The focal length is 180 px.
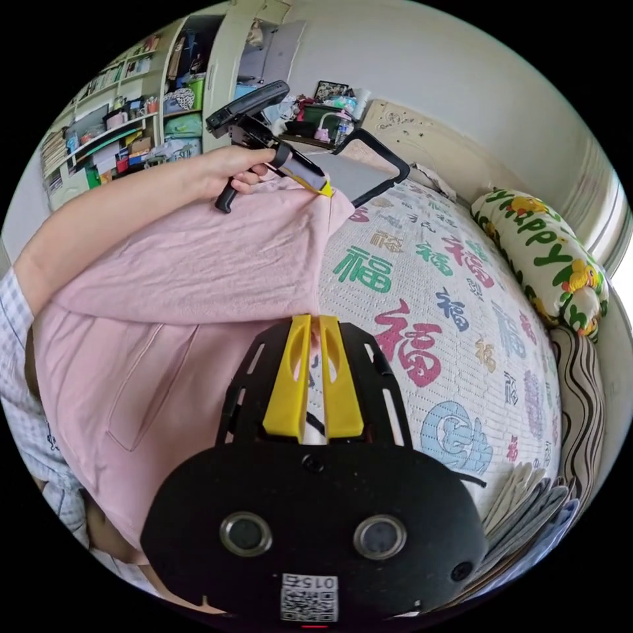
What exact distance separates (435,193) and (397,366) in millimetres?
1495

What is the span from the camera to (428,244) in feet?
1.413

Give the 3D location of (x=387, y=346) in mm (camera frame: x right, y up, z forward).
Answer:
(95, -37, 233)

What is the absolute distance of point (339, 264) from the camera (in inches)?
12.03

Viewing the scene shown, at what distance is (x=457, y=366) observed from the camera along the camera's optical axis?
235mm

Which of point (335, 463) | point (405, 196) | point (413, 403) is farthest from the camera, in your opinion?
point (405, 196)

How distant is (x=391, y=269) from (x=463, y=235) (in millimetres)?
646

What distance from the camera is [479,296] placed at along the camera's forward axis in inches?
14.18

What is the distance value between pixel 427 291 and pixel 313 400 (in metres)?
0.289

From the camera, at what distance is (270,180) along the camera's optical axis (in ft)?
1.326

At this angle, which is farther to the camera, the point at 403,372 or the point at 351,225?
the point at 351,225

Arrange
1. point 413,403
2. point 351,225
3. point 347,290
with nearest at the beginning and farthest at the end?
point 413,403 < point 347,290 < point 351,225

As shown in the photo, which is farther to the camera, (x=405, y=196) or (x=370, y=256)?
(x=405, y=196)

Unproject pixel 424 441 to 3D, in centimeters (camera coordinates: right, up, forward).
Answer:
(13.1, -14.7, 17.0)

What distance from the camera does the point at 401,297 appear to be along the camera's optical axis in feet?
0.948

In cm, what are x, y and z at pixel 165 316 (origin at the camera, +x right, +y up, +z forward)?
(-16.5, 0.2, 16.3)

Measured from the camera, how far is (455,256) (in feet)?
1.456

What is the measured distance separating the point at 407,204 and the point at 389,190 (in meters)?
0.157

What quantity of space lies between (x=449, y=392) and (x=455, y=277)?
301 mm

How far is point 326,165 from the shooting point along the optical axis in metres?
0.725

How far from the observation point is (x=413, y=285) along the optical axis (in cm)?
31.4

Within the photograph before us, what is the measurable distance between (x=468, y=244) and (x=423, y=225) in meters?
0.262
